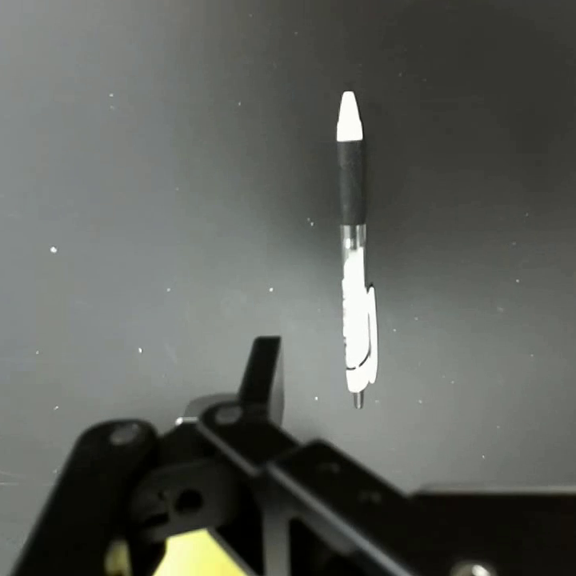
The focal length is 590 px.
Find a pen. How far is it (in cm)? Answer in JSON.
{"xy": [357, 293], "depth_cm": 26.2}
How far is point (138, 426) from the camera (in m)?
0.110
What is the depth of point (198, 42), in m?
0.239
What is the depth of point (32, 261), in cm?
26.6
